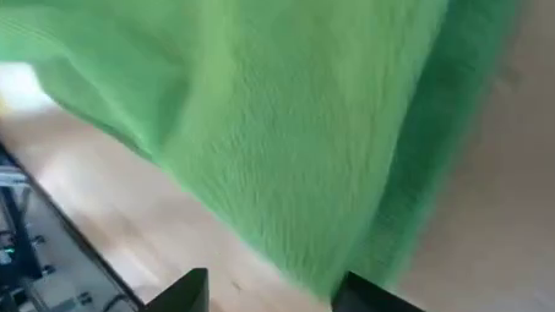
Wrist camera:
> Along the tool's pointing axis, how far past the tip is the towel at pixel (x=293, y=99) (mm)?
Still 18 millimeters.
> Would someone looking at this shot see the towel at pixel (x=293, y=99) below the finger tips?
No.
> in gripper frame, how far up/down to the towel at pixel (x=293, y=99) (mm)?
It's 47 millimeters up in the gripper's frame.
